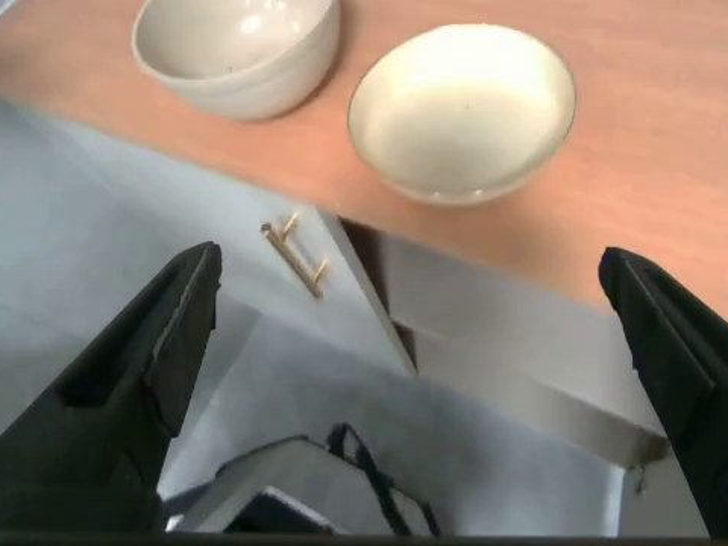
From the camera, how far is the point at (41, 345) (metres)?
0.735 metres.
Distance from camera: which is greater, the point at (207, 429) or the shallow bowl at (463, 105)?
The point at (207, 429).
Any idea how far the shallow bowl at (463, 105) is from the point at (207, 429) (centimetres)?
100.7 centimetres.
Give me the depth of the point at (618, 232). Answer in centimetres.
28.5 centimetres.
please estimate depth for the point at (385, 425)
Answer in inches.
40.5 inches.
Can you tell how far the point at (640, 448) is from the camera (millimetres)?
784 millimetres.
